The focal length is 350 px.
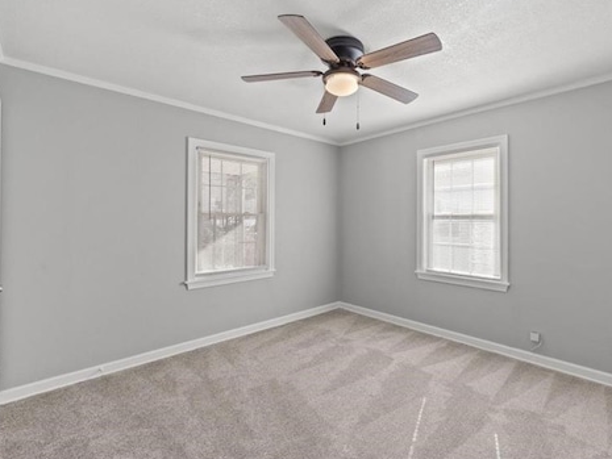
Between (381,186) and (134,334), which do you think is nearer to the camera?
(134,334)

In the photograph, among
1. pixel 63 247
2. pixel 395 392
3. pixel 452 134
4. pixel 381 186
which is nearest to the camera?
pixel 395 392

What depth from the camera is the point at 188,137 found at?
3713 millimetres

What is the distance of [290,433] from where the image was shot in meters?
2.19

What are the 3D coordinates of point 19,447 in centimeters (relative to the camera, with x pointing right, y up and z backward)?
(-162, -126, -225)

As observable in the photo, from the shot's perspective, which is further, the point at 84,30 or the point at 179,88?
the point at 179,88

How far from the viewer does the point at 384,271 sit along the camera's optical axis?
443cm

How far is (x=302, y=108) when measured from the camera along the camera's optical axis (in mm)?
3662

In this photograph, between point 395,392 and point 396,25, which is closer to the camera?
point 396,25

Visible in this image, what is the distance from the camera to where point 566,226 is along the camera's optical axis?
2743 mm

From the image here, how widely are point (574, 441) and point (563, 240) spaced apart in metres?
1.60

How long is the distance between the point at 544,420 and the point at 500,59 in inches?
99.3

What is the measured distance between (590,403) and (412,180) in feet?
8.84

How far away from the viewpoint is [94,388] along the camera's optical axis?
9.73 ft

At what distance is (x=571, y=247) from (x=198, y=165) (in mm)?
3668

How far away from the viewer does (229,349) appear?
3669 millimetres

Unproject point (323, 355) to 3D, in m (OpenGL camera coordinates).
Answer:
(0.19, -1.22, -3.37)

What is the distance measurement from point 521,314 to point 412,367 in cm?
116

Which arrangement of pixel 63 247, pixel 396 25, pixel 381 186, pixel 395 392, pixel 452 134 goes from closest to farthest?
pixel 396 25 < pixel 395 392 < pixel 63 247 < pixel 452 134 < pixel 381 186

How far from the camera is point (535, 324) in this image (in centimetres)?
295

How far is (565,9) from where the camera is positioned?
177cm

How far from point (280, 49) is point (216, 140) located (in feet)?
5.58

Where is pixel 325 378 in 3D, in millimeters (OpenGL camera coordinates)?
(184, -1236, -2903)
